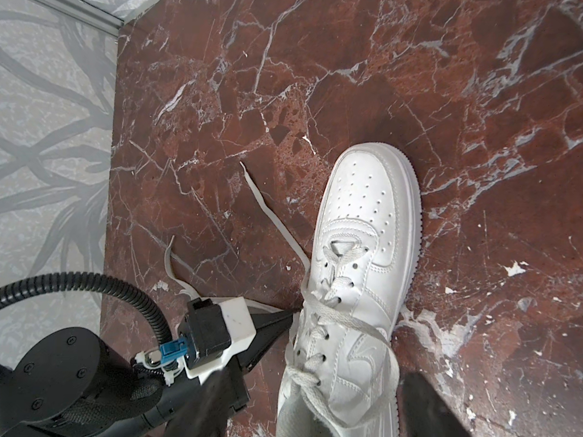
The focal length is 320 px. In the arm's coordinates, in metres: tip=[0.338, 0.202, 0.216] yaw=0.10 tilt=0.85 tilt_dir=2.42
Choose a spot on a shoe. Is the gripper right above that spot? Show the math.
Shoe: pixel (337, 427)
Spot straight below the gripper: (467, 292)
Offset right in the picture ≈ -0.065 m
Offset up in the picture ≈ -0.076 m
Picture right, in the arm's axes = (cos(yaw), sin(yaw)) = (cos(0.10), sin(0.10)) = (0.995, 0.100)
Picture up, in the arm's axes = (-sin(yaw), cos(yaw)) = (-0.100, 0.995)
Move = offset right × picture right + offset up × picture up = -0.065 × (0.995, 0.100) + (-0.076) × (-0.100, 0.995) = (-0.057, -0.082) m
New position = tip + move = (0.338, 0.202) + (-0.057, -0.082) = (0.281, 0.120) m
Length of the move = √((-0.057)² + (-0.082)²) = 0.100 m
Lined up (within 0.02 m)? 0.100 ≥ 0.02, so no
